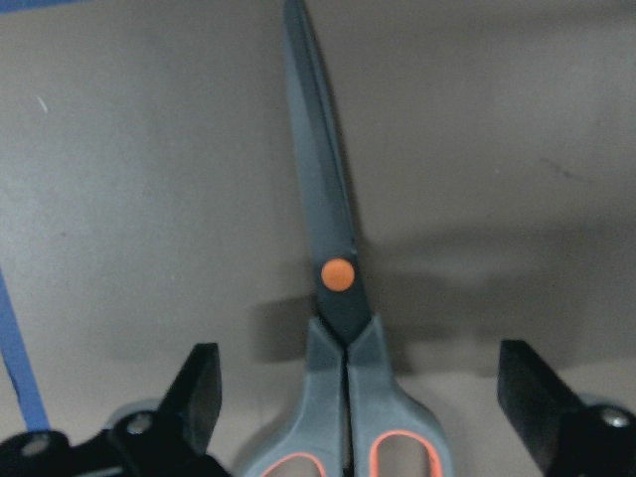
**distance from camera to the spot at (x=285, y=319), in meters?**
approximately 0.16 meters

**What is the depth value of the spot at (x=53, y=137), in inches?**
approximately 6 inches

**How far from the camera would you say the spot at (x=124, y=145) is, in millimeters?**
approximately 146 millimeters

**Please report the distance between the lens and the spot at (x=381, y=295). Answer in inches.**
approximately 6 inches

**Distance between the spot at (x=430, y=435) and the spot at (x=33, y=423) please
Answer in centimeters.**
approximately 15 centimeters

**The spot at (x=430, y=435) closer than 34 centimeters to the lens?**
yes

